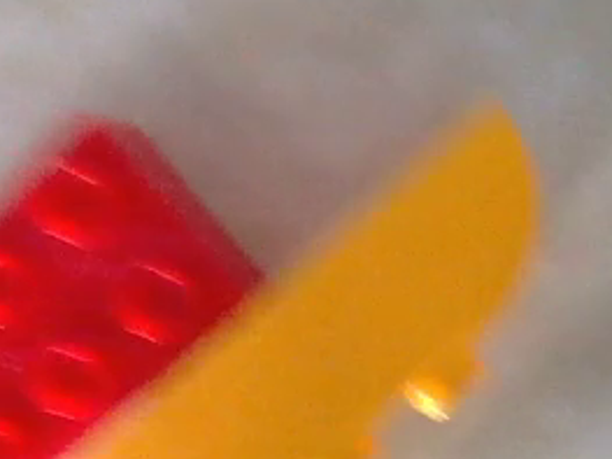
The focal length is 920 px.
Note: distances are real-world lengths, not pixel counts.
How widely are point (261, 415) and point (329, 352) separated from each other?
0.011m

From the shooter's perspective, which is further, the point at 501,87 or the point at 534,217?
the point at 501,87

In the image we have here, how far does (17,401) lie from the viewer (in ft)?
0.387

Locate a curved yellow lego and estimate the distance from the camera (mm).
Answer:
(345, 336), 102 mm

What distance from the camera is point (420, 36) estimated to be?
0.130m

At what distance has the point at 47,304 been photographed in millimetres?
116

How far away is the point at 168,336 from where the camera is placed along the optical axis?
0.376 ft

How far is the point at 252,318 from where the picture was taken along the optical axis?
103 millimetres

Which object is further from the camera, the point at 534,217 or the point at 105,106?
the point at 105,106

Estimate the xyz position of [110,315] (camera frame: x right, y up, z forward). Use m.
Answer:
(-0.025, -0.011, 0.115)

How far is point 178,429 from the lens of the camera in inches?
4.12

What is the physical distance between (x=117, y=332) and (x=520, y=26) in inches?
2.64

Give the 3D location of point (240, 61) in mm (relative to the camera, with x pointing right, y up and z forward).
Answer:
(-9, 23, 134)

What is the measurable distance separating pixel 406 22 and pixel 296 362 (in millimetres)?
53

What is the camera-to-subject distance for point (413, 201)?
0.100 meters

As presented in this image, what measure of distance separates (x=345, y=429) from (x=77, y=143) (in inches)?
1.91

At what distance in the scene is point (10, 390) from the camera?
118 millimetres
